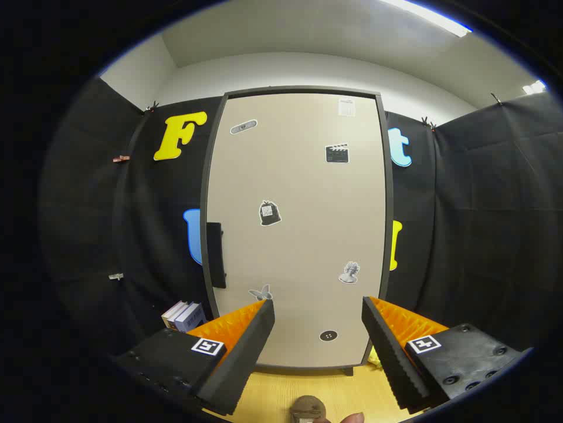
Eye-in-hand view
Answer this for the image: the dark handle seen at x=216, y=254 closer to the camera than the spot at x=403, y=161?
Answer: Yes.
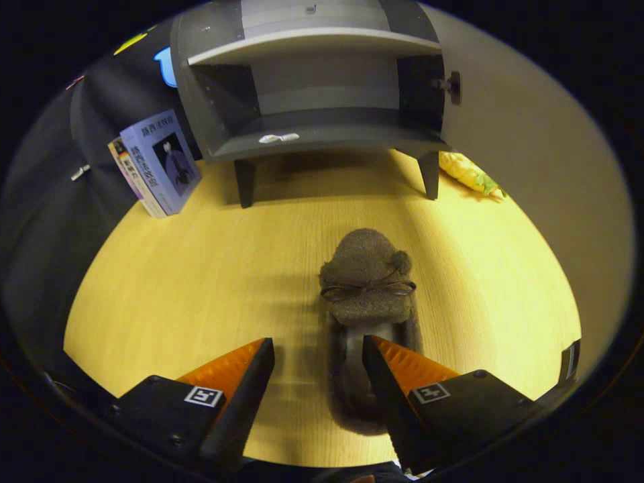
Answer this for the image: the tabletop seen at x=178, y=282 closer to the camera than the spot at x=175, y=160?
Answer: Yes.
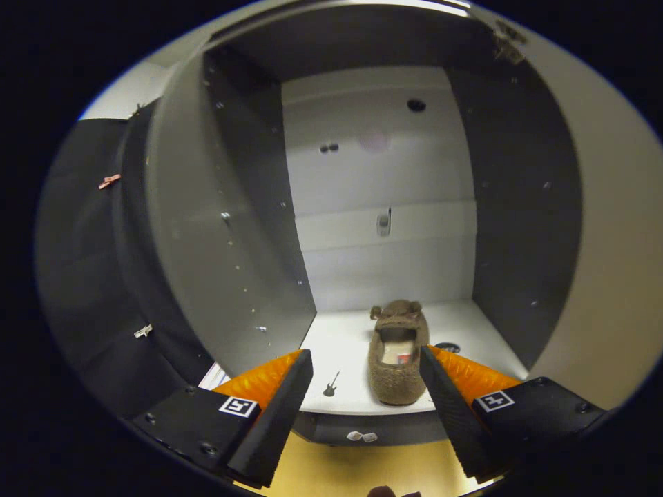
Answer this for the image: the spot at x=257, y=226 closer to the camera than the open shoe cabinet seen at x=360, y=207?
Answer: Yes.
